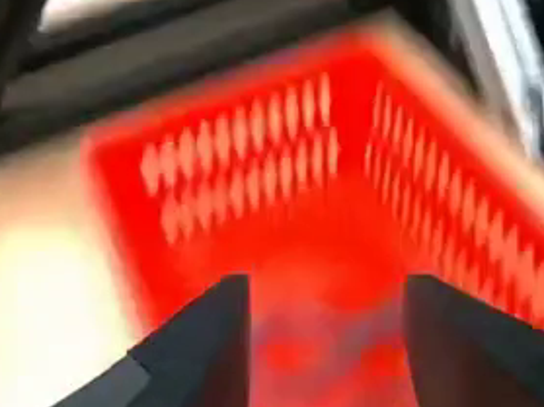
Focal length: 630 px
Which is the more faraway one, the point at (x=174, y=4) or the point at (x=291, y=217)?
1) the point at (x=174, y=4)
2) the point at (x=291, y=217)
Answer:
1)
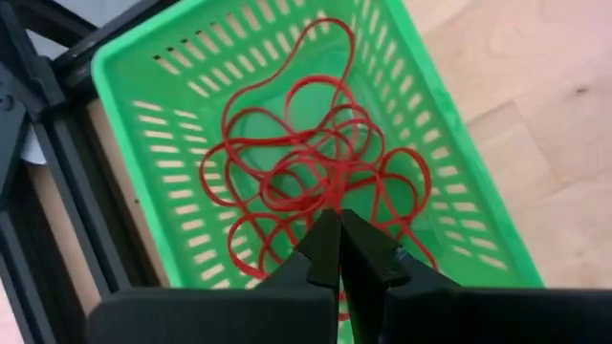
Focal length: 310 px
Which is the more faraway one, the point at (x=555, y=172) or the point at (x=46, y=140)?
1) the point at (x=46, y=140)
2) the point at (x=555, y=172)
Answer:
1)
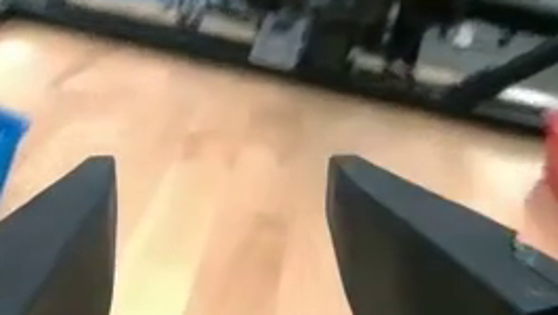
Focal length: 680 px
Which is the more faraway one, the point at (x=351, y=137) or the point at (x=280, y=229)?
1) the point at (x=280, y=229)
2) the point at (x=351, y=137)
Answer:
2)
